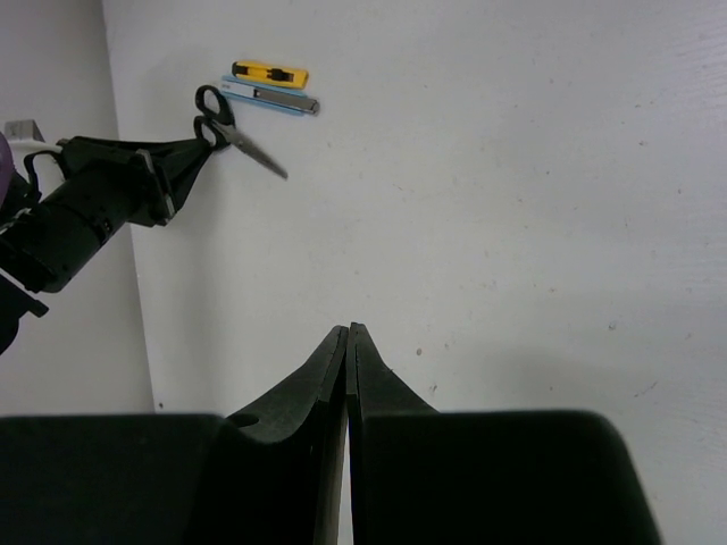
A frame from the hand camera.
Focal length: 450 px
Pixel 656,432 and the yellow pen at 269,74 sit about 37.3 centimeters from each other.
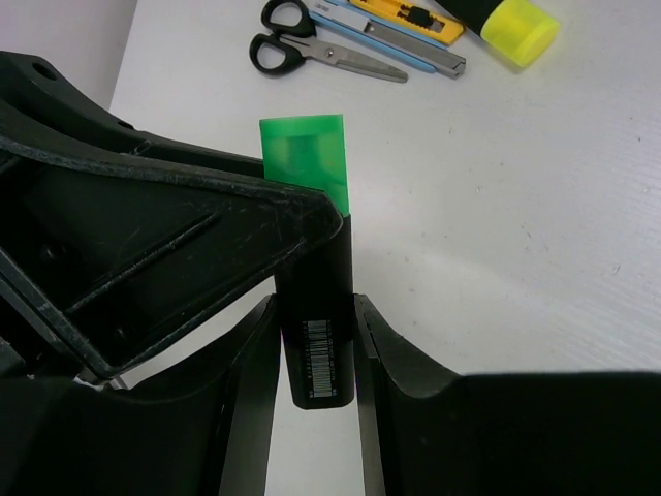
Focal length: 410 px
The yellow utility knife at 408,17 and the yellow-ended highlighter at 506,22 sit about 6.9 centimeters from each other.
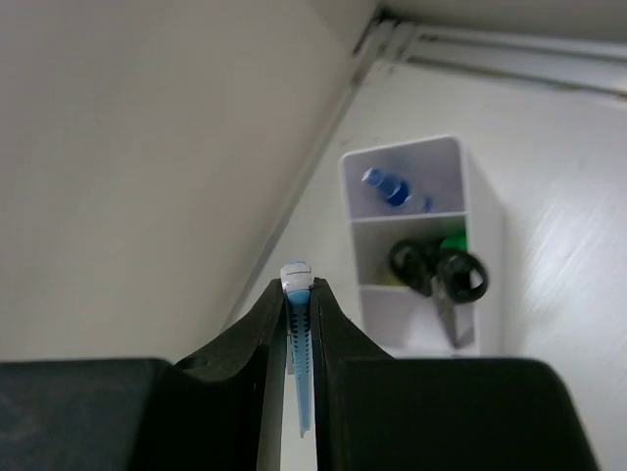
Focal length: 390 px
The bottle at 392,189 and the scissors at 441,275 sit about 7.3 centimeters from each other.
